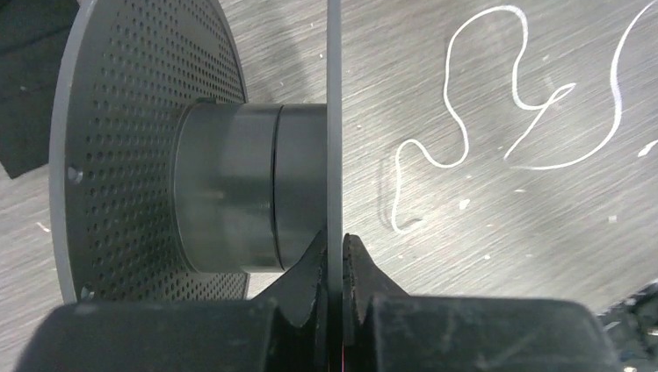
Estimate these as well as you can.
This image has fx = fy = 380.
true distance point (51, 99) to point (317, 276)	11.8 inches
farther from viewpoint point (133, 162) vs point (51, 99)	point (51, 99)
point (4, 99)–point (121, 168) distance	9.4 inches
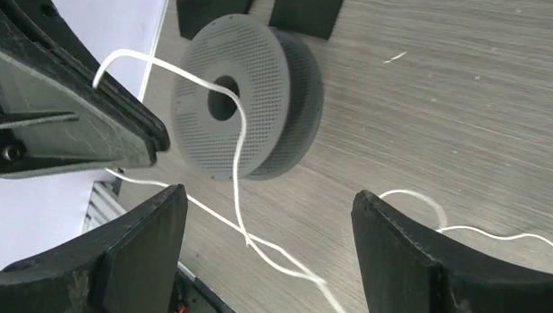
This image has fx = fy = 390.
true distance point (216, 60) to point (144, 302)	15.7 inches
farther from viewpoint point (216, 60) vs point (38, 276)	point (216, 60)
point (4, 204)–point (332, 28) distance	24.9 inches
